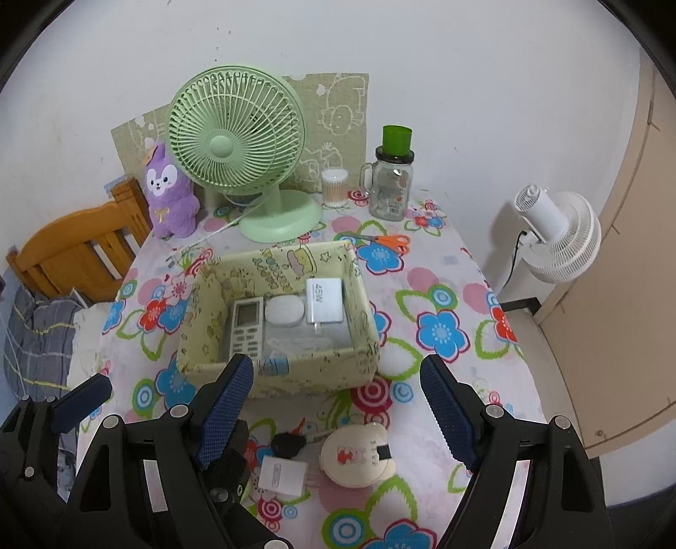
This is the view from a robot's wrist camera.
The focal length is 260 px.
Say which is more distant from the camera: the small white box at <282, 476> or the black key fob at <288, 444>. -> The black key fob
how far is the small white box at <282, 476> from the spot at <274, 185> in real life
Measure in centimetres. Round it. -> 39 centimeters
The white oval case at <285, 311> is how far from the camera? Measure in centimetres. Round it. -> 34 centimeters
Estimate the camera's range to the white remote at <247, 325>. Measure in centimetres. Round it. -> 32 centimeters
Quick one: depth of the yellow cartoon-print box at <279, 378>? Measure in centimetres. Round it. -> 23 centimeters
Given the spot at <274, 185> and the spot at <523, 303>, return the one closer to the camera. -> The spot at <274, 185>
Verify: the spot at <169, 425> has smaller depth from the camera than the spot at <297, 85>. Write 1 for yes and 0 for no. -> 1
